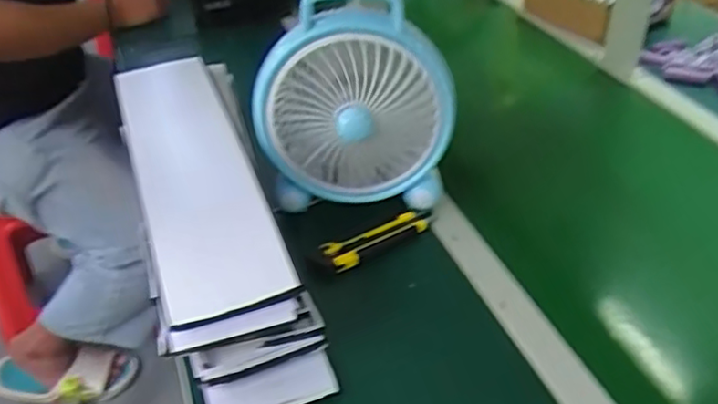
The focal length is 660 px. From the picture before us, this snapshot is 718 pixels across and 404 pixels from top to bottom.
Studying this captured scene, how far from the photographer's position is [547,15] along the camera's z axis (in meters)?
1.308

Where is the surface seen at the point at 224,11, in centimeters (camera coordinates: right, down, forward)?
(-25.6, -36.4, 127.3)

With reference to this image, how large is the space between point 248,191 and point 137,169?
0.188 m

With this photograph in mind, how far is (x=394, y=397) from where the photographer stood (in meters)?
0.572

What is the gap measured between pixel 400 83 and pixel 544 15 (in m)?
0.741

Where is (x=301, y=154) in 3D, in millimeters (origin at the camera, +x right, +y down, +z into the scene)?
(-66, -55, 765)

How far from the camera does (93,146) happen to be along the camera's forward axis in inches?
43.80

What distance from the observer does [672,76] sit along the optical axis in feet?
3.403

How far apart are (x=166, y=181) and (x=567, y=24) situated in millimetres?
830

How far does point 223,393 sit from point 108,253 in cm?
73.3

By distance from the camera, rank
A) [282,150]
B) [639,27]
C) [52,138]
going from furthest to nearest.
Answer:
[52,138] → [639,27] → [282,150]

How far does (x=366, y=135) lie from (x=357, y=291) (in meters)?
0.168

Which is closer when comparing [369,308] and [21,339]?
[369,308]

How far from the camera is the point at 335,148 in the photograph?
72.7cm

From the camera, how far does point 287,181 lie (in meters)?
0.750

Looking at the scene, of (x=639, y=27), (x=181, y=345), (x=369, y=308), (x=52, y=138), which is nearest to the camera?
(x=181, y=345)

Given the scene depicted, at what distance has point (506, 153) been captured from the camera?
159.9cm

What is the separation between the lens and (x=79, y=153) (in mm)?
1143

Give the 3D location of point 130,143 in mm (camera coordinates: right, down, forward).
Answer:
(-366, -94, 1075)

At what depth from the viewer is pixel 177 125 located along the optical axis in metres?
1.047

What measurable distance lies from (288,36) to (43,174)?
717 mm

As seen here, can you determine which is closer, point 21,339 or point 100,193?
point 100,193

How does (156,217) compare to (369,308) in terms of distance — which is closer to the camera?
(369,308)
